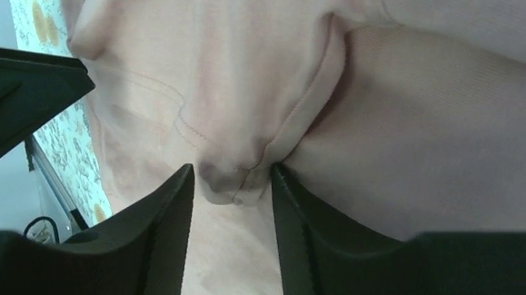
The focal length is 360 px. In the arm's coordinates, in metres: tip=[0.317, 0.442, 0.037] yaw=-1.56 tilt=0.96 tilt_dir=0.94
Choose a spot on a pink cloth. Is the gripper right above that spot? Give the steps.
Pink cloth: at (341, 42)
Going straight down, the gripper lands at: (232, 171)
Offset right in the picture ≈ 0.042 m
Offset up in the picture ≈ 0.057 m
Picture right, in the arm's axes = (cos(yaw), sin(yaw)) = (cos(-1.56), sin(-1.56)) = (0.011, -1.000)
Picture up, in the arm's axes = (-sin(yaw), cos(yaw)) = (1.000, 0.011)
Move = offset right * picture right + offset up * picture up = 0.042 * (0.011, -1.000) + 0.057 * (1.000, 0.011) = (0.057, -0.041) m
Target = tip + move = (0.317, 0.442) + (0.057, -0.041) = (0.374, 0.401) m
Length of the move = sqrt(0.057^2 + (-0.041)^2) = 0.070 m
Lined up (within 0.02 m)? 0.070 >= 0.02, so no
